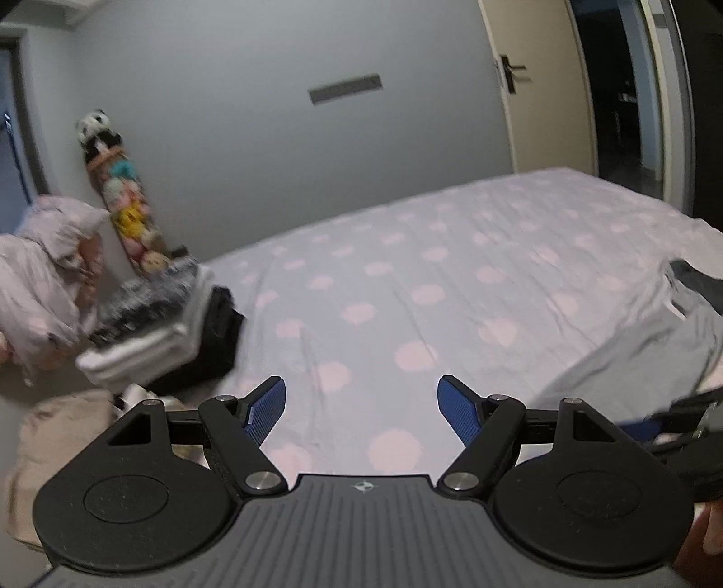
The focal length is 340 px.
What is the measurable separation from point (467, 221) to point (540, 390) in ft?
2.116

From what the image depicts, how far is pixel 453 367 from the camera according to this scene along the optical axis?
49.9 cm

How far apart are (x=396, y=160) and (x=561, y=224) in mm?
1283

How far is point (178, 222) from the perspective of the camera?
186.3cm

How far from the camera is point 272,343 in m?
0.662

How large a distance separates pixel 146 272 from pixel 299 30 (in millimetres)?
1705

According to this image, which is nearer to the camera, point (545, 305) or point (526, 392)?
point (526, 392)

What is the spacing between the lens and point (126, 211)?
1573 millimetres

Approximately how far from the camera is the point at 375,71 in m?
1.606

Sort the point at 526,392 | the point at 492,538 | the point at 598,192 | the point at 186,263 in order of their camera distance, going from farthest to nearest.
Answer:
1. the point at 598,192
2. the point at 186,263
3. the point at 526,392
4. the point at 492,538

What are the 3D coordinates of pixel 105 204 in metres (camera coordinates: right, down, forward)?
(-1.550, -0.597, 1.534)

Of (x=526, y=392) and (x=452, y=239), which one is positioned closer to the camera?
(x=526, y=392)

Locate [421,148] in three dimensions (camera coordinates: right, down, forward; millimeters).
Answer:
(348, -923, 1837)

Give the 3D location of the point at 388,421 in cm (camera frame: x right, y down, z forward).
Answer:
(3.5, 16.2, 44.5)

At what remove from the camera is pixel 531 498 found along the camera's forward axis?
0.168 feet

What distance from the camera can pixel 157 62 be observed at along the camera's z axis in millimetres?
1340

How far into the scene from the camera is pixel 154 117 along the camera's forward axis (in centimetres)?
150.6

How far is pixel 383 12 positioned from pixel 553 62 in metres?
1.147

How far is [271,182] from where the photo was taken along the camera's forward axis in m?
1.843

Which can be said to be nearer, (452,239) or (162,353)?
(162,353)

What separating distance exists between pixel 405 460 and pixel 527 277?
0.457m

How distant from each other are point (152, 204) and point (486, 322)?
2064 mm

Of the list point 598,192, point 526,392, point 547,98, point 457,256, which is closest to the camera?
point 526,392
